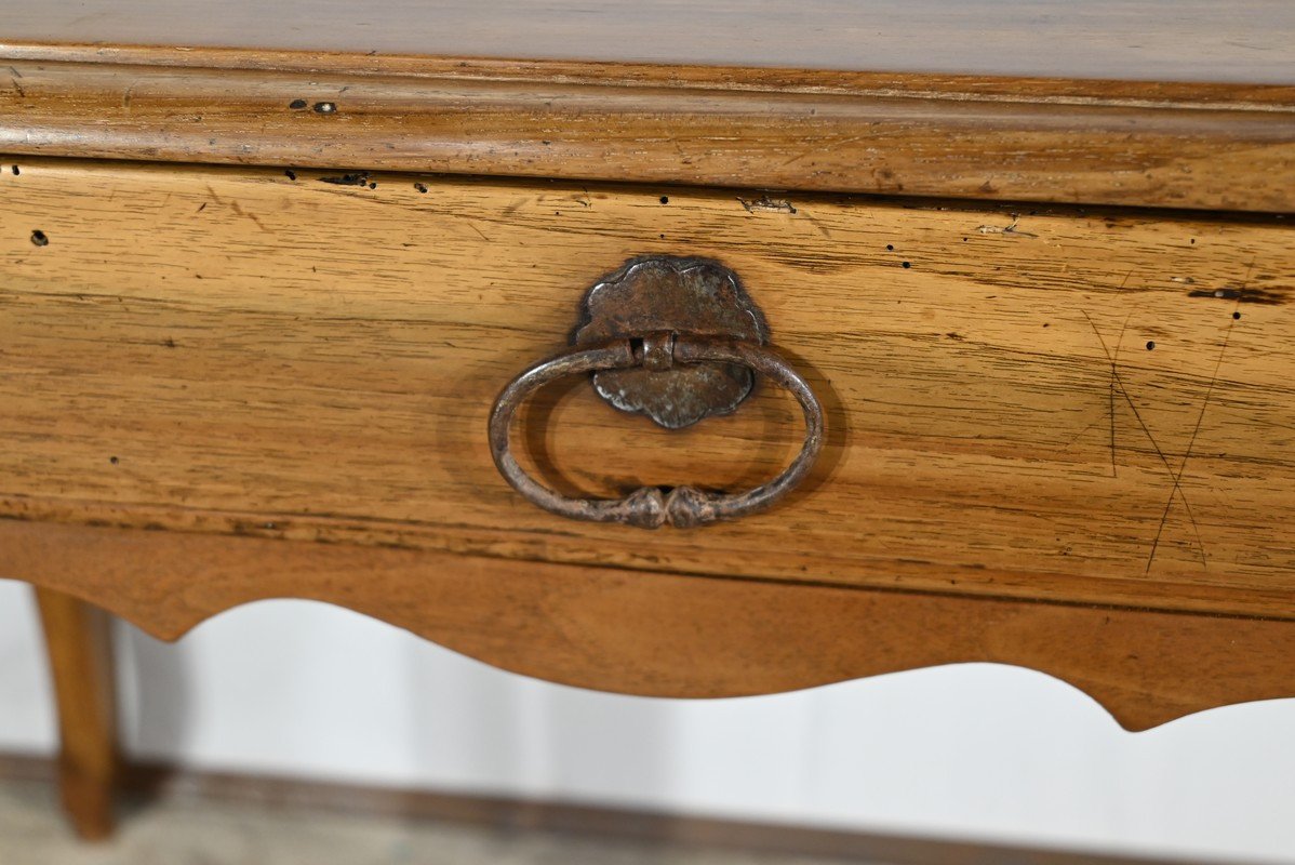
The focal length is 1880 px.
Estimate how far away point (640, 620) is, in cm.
53.5
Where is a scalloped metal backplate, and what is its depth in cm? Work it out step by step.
Location: (672, 313)
Edges: (618, 270), (734, 408)
Size in the image = √((734 − 618)² + (408 − 270)²) = 180 px
True size ≈ 4.6 cm
Distance = focal length × true size ÷ size in the image = 1880 × 4.6 ÷ 180 = 48.0 cm
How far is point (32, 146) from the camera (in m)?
0.479
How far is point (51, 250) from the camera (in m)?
0.493
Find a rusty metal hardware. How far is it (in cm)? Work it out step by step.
Location: (663, 384)
Edges: (518, 490), (759, 311)
Size in the image = √((759 − 518)² + (490 − 311)²) = 300 px
True size ≈ 7.7 cm
Distance = focal length × true size ÷ size in the image = 1880 × 7.7 ÷ 300 = 48.3 cm
